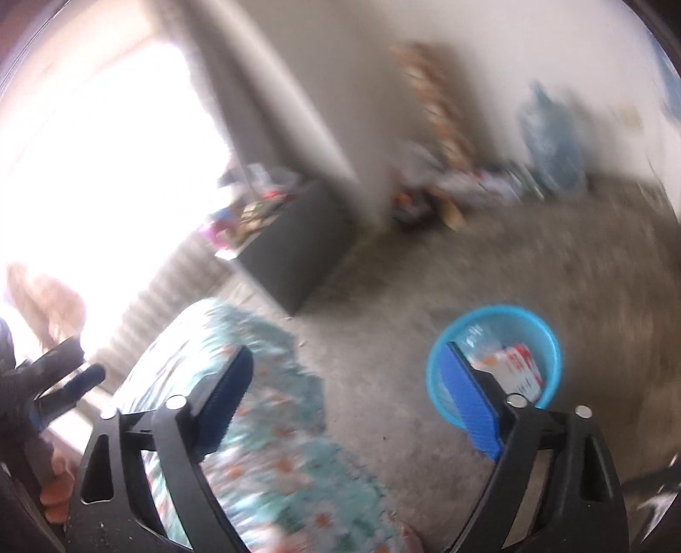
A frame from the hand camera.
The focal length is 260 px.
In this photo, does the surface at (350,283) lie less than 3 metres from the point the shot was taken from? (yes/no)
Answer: yes
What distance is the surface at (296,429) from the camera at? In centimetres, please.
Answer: about 28.6 centimetres
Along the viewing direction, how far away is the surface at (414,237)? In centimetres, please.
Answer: about 116.7 centimetres
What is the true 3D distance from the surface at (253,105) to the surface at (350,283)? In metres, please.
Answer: about 1.101 metres
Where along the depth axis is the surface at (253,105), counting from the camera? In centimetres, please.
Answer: about 112.6 centimetres
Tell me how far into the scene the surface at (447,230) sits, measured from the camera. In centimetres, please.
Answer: about 107.2 centimetres
